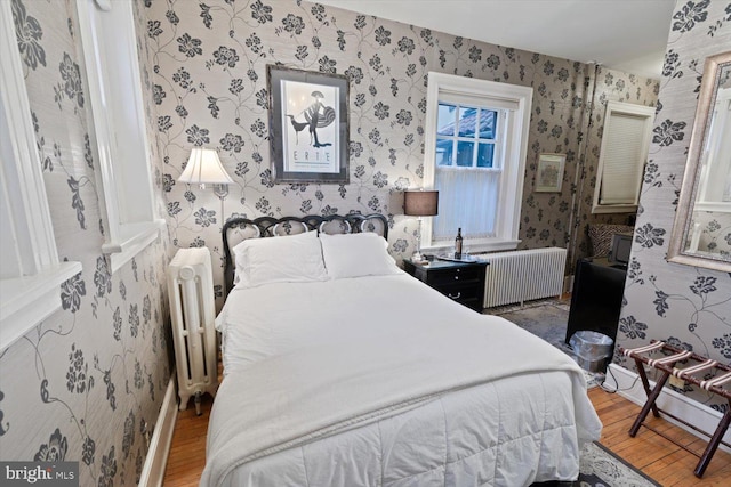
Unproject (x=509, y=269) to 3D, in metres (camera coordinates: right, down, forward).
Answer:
(1.56, 0.28, 3.55)

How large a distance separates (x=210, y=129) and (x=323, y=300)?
62.0 inches

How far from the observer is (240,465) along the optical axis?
36.3 inches

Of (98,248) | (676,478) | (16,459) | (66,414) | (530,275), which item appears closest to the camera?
(16,459)

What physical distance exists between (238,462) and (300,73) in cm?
261

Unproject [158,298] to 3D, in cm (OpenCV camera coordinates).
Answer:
(-126, 33, 201)

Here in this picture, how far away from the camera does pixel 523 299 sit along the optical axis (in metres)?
3.75

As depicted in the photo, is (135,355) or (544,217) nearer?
(135,355)

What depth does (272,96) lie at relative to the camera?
2.57 metres

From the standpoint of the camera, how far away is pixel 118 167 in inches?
66.5

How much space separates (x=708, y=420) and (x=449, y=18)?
3.27 meters

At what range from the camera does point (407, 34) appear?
290cm

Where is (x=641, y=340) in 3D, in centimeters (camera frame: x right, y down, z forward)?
(185, 65, 221)

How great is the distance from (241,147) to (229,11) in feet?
3.10

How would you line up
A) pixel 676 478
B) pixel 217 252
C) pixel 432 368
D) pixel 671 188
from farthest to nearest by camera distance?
pixel 217 252 > pixel 671 188 > pixel 676 478 > pixel 432 368

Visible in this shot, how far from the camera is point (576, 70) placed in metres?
3.70

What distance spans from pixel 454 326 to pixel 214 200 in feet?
6.58

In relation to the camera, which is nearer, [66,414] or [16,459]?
[16,459]

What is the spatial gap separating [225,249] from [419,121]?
207cm

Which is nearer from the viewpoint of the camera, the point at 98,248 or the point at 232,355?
the point at 98,248

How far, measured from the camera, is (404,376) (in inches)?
48.1

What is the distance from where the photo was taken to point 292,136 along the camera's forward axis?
8.79ft

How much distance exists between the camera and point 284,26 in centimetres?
253
